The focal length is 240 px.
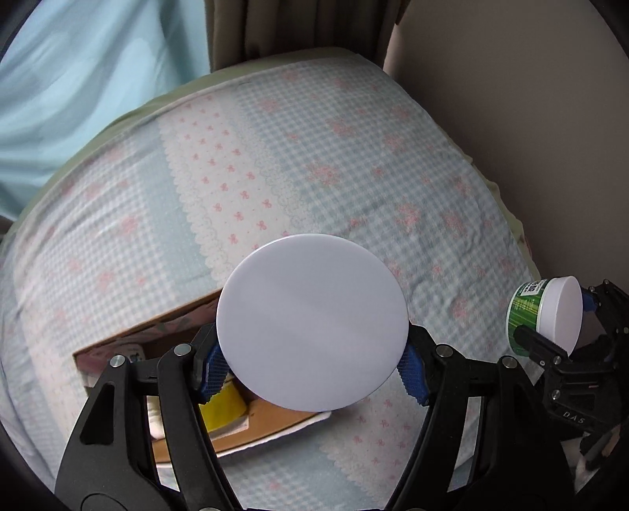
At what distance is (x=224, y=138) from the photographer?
15.97 inches

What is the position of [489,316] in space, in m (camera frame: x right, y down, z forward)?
(0.318, 0.136, 0.342)

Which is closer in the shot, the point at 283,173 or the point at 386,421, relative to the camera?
the point at 386,421

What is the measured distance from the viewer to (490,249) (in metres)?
0.387

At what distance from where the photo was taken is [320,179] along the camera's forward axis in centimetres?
39.4

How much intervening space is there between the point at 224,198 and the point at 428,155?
40.3 centimetres

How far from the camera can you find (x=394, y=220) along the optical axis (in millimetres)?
388

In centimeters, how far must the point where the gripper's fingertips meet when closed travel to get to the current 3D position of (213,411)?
20.5

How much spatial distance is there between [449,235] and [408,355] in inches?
14.72

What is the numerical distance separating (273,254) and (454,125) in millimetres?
779

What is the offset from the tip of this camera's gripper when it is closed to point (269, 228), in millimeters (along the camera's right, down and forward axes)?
(-67, -55, 230)

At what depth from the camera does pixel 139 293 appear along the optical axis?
0.305 meters

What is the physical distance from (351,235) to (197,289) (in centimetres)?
24.6

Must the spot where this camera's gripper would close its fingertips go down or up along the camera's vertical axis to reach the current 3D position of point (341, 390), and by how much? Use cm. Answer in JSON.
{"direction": "down", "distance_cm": 1.8}

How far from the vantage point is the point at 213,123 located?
41.6cm

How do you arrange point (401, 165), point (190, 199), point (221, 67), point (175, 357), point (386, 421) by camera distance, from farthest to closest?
point (221, 67), point (401, 165), point (190, 199), point (386, 421), point (175, 357)

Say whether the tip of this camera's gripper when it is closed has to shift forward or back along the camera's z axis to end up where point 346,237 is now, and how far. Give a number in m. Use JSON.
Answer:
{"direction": "forward", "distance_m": 0.240}

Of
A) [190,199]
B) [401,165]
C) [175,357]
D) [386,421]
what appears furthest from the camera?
[401,165]

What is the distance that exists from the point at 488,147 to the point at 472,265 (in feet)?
1.369

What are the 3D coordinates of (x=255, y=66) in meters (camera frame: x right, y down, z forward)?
(-0.149, -0.443, 0.484)

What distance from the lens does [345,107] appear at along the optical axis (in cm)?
45.6

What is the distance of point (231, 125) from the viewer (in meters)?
0.418

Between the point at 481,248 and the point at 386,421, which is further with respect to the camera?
the point at 481,248

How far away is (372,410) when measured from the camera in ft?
0.948

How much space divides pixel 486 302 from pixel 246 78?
67.9cm

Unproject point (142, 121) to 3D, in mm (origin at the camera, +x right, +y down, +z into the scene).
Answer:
(-386, -269, 393)
